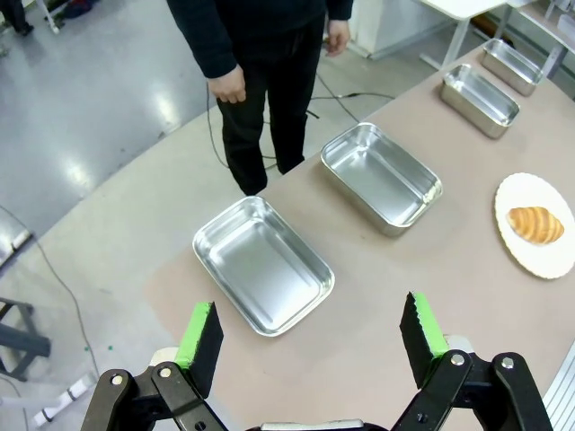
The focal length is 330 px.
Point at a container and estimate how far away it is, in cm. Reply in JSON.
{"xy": [392, 188], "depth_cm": 53.9}
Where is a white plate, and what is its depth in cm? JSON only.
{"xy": [550, 260], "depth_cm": 46.0}
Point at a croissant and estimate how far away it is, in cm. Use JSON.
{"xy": [534, 224], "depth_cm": 46.5}
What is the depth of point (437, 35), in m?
2.191
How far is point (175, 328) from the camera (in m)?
0.442
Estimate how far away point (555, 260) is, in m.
0.459
